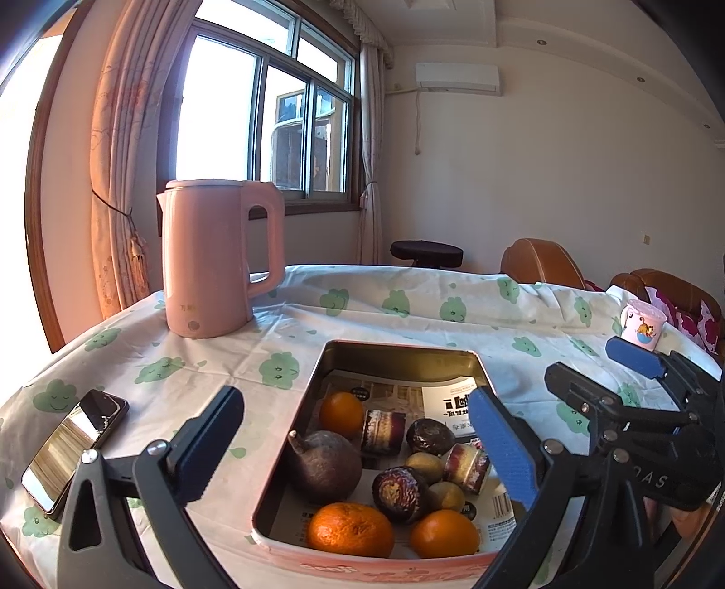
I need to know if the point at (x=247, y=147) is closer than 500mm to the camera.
no
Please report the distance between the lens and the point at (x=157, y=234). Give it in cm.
81.6cm
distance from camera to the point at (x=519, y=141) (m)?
1.804m
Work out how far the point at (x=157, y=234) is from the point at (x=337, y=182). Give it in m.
1.671m
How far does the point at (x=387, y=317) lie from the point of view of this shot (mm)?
404mm
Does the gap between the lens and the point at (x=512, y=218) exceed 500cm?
no
